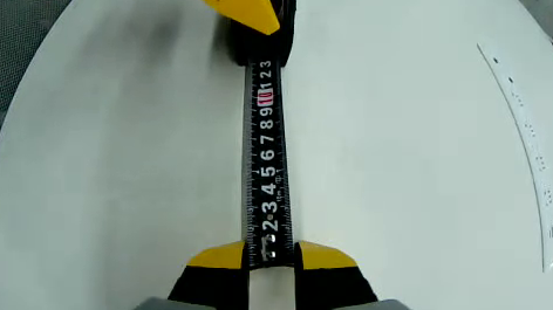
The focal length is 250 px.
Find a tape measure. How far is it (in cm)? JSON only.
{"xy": [268, 240], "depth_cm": 11.3}
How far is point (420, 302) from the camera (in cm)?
10.9
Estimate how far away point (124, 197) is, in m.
0.13
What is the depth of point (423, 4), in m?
0.26
